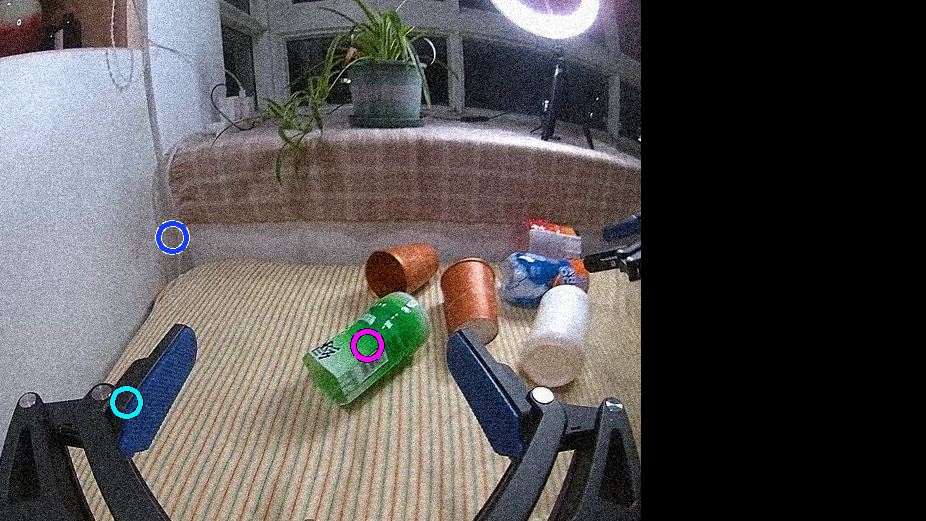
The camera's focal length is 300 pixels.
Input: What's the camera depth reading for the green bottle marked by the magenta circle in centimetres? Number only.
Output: 24.8
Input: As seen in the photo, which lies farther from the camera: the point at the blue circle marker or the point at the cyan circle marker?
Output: point at the blue circle marker
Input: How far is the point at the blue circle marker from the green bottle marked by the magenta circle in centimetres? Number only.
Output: 39.9
